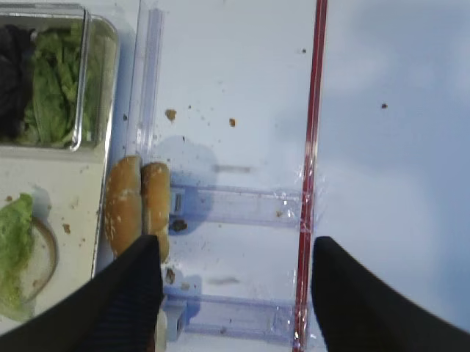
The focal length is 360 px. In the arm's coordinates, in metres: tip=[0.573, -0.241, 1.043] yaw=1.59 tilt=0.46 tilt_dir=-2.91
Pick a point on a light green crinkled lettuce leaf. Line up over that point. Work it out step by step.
Light green crinkled lettuce leaf: at (17, 242)
Going straight down, the gripper lands at: (259, 215)
Error right in the picture ≈ -0.222 m
Error up in the picture ≈ -0.026 m
Picture right, in the arm's axes = (cos(yaw), sin(yaw)) = (cos(1.59), sin(1.59)) = (-0.019, 1.000)
Picture up, in the arm's axes = (-sin(yaw), cos(yaw)) = (-1.000, -0.019)
Move = error right · picture right + error up · picture up = -0.222 · (-0.019, 1.000) + (-0.026) · (-1.000, -0.019) = (0.030, -0.222) m
New position = tip + move = (0.573, -0.241) + (0.030, -0.222) = (0.603, -0.463) m
Length of the move = √(0.030² + (-0.222)²) = 0.224 m
Lined up to begin with (within 0.02 m)? 0.224 ≥ 0.02, so no
